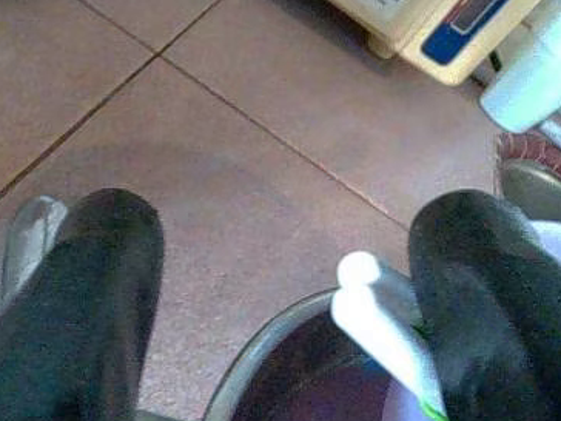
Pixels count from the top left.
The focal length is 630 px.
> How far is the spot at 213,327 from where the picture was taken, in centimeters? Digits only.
18.0
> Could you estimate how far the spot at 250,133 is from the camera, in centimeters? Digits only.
25.0
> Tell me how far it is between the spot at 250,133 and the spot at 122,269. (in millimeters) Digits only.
173
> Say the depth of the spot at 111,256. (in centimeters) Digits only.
8.2
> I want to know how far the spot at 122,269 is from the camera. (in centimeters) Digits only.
8.1
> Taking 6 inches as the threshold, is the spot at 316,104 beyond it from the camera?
Yes
